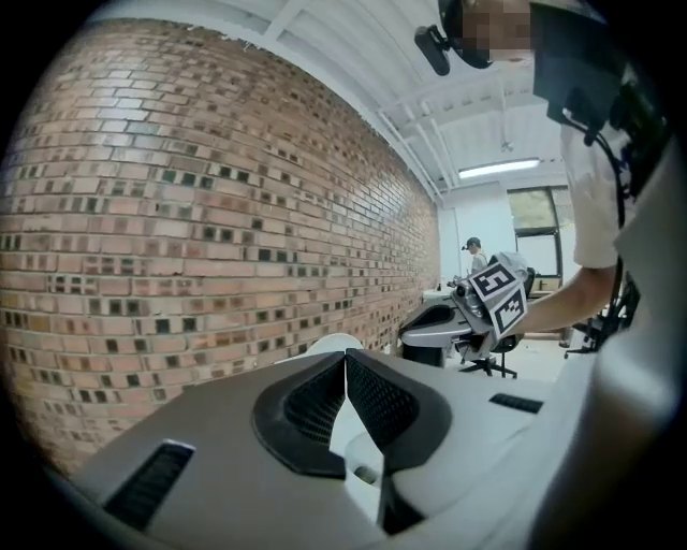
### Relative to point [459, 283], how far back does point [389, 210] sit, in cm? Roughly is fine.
114

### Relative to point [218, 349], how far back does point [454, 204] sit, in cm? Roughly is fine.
227

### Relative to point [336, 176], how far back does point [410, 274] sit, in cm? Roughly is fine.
80

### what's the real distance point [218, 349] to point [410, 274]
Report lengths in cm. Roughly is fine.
173

